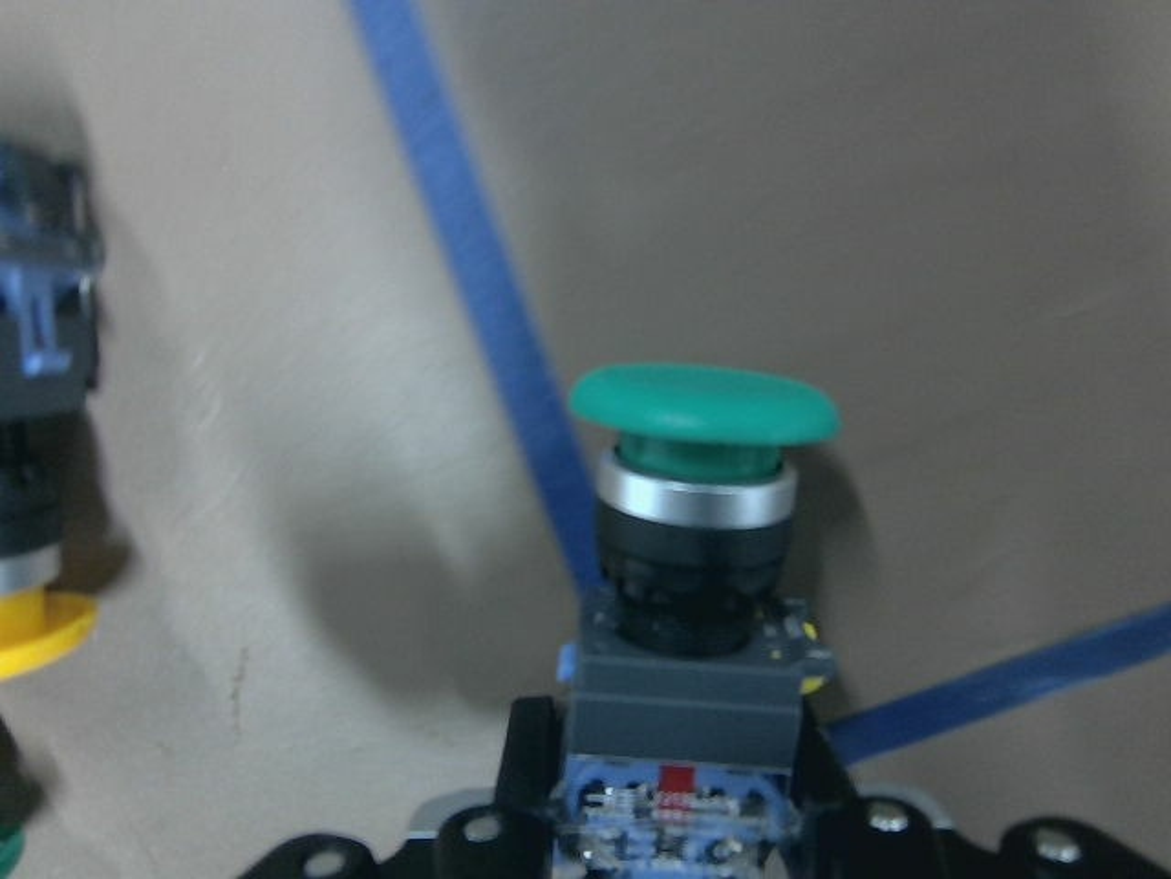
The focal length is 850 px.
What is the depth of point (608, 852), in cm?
12.8
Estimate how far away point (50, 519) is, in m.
0.135
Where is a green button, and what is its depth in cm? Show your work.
Pixel: (692, 422)
Opposite edges: (593, 423), (838, 423)
Size in the image = 838 − 593 = 245 px
Actual size ≈ 3.7 cm
Depth = focal length × actual size ÷ size in the image = 850 × 3.7 ÷ 245 = 12.8 cm
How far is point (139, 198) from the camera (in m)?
0.143
